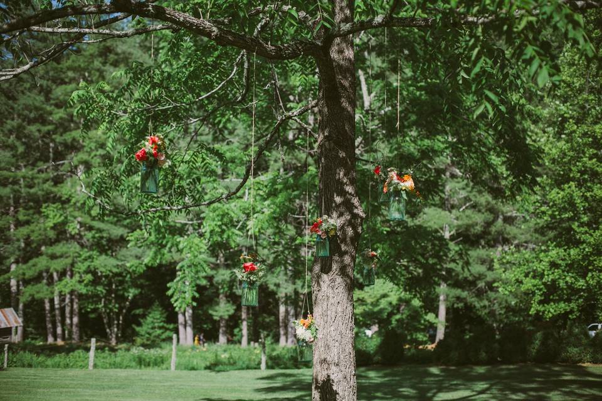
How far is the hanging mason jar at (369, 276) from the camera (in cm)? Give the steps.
Edge pixels: (368, 266), (368, 286)
True span ≈ 26.1 cm
Span in pixels = 286 − 266 = 20 px
Focal length ≈ 510 px
Distance = focal length × true span / span in pixels = 510 × 26.1 / 20 = 665.5 cm
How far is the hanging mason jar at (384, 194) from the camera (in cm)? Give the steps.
Edge pixels: (382, 188), (382, 202)
True span ≈ 16.7 cm
Span in pixels = 202 − 188 = 14 px
Distance = focal length × true span / span in pixels = 510 × 16.7 / 14 = 608.4 cm
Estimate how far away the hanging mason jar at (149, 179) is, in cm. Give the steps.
Edge pixels: (150, 161), (148, 193)
True span ≈ 33.6 cm
Span in pixels = √((150 − 148)² + (193 − 161)²) = 32 px
Distance = focal length × true span / span in pixels = 510 × 33.6 / 32 = 535.5 cm
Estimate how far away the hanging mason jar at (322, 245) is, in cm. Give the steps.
Edge pixels: (319, 235), (319, 257)
True span ≈ 23.4 cm
Span in pixels = 257 − 235 = 22 px
Distance = focal length × true span / span in pixels = 510 × 23.4 / 22 = 542.5 cm
